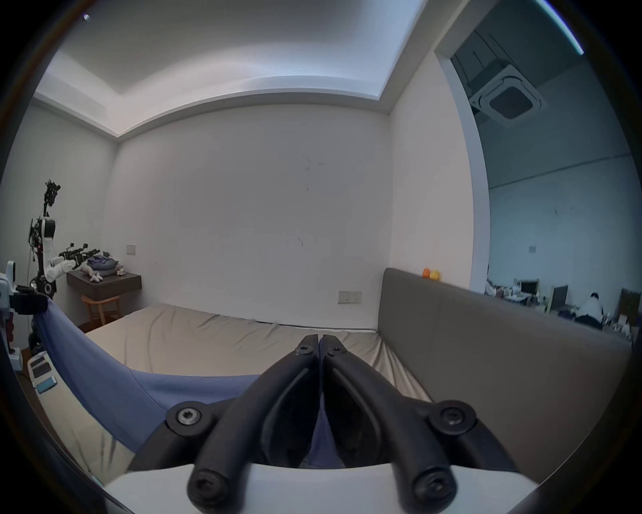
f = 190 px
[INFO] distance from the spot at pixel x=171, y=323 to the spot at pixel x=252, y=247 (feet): 3
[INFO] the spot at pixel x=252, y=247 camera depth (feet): 5
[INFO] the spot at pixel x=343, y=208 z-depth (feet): 5
